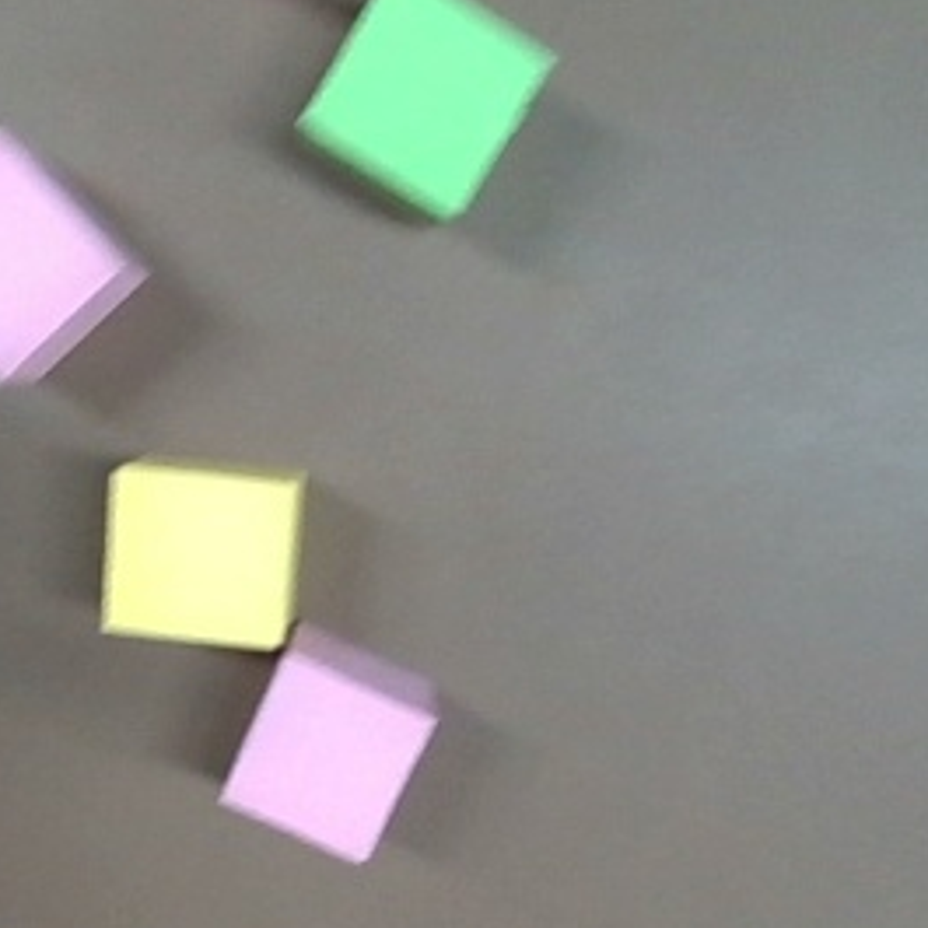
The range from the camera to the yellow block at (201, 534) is 0.48 meters.
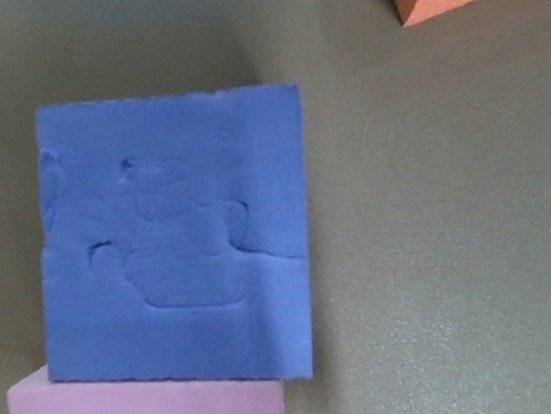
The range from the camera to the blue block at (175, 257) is 0.11 meters.
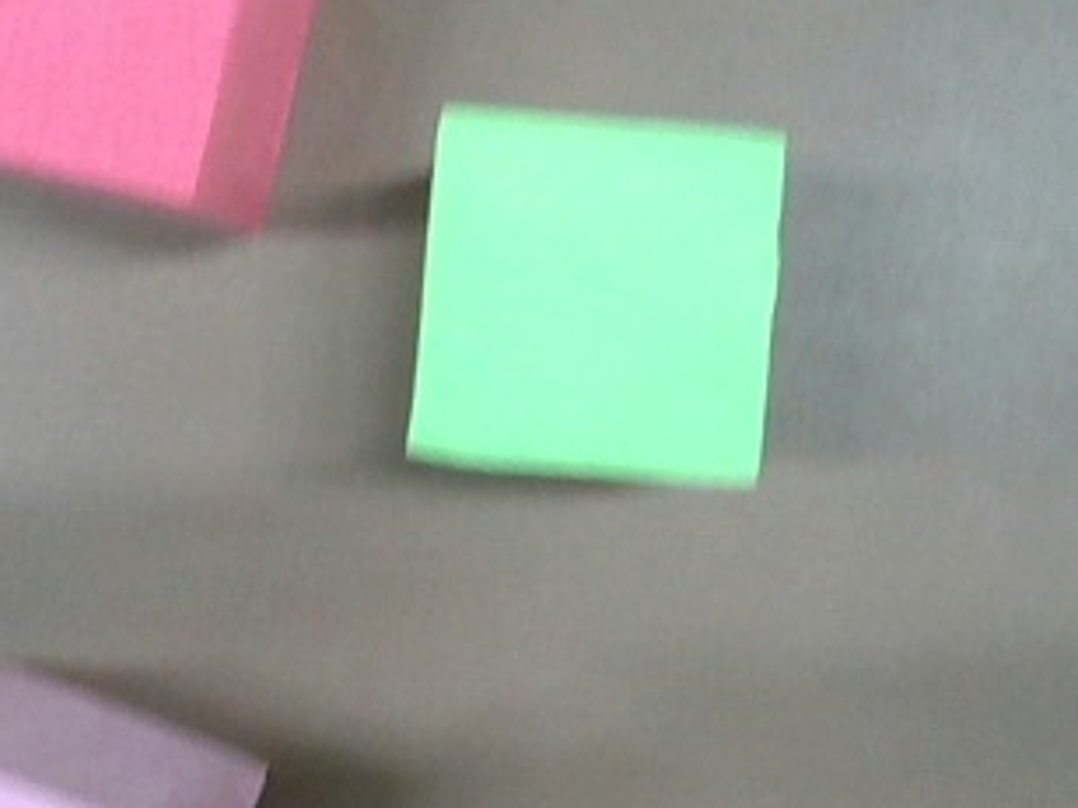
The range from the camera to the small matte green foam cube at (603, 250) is 0.23 meters.
